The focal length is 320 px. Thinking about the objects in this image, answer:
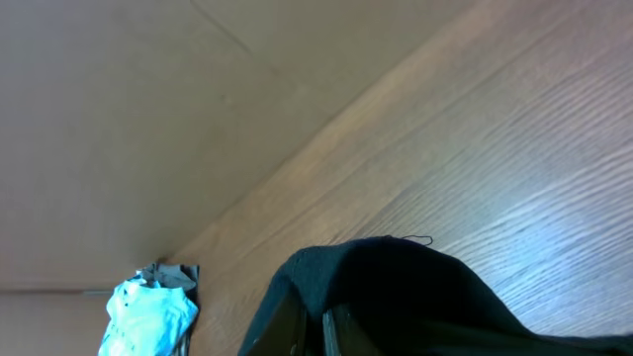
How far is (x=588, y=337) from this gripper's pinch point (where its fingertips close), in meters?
0.414

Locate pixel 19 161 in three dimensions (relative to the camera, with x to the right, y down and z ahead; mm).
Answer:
(-532, -27, 574)

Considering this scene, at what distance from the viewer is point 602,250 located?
0.362 m

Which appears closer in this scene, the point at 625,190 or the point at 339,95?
the point at 625,190

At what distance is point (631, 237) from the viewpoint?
1.153 ft

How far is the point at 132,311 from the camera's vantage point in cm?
74.4

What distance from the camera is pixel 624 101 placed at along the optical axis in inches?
15.73

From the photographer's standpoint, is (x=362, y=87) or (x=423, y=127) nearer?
(x=423, y=127)

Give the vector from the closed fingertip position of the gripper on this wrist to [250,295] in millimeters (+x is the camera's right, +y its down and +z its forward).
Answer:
(-137, 224, 604)

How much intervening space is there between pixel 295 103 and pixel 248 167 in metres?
0.202

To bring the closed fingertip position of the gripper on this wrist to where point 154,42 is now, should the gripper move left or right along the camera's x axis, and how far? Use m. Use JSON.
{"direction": "left", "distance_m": 0.247}

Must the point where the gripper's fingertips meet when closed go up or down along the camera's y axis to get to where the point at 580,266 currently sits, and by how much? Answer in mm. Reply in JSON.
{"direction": "down", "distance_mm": 70}

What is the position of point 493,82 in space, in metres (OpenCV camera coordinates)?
(0.292, -0.153, 0.518)

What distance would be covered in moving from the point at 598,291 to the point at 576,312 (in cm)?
3.4

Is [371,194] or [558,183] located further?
[371,194]

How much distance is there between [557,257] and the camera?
0.385 m

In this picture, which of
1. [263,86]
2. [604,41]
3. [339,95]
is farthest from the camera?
[339,95]

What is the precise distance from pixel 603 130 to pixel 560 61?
126mm

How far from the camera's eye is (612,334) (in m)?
0.335

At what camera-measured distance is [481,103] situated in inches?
20.45

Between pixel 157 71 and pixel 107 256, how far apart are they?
59.4cm

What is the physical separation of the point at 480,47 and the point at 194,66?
495mm

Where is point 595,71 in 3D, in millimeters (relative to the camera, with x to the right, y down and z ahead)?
(382, -142, 430)

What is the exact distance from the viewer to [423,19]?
609mm

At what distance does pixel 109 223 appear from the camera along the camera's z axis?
768mm

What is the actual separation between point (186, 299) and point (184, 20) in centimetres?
62.0

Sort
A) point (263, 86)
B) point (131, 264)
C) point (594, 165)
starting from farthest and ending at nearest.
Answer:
point (131, 264)
point (263, 86)
point (594, 165)
